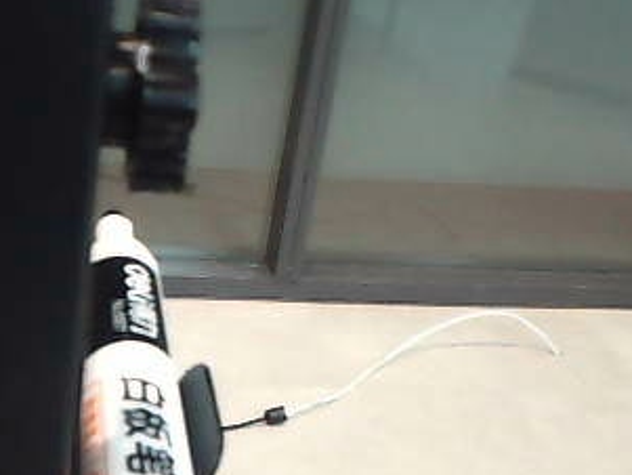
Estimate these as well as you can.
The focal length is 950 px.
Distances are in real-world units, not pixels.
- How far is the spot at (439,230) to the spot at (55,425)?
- roughly 184.0 centimeters
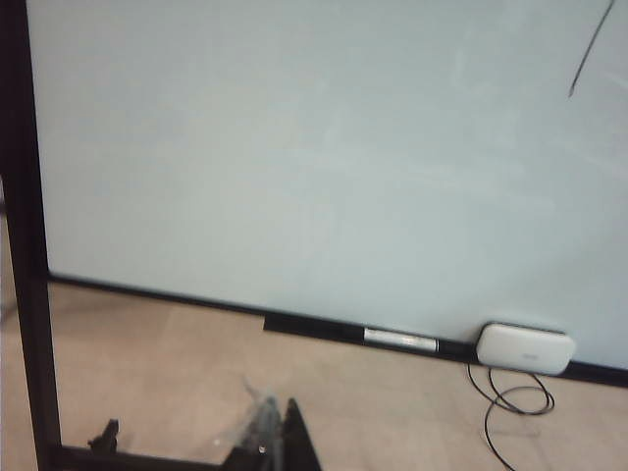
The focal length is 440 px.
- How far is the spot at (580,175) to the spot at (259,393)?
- roughly 112.5 centimeters
